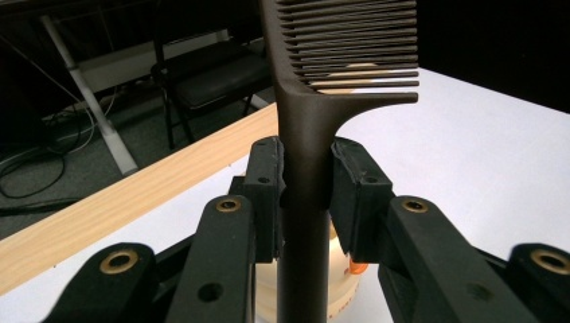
* **the dark brown plastic comb seen at (x=316, y=135) range from camera:** 4 inches
* **measured depth of point (x=451, y=271):** 2 inches
* **point (x=527, y=218) distance from lens:** 11 inches
* **depth at point (x=66, y=119):** 64 inches
* **sensor-to-point (x=334, y=302) distance:** 8 inches
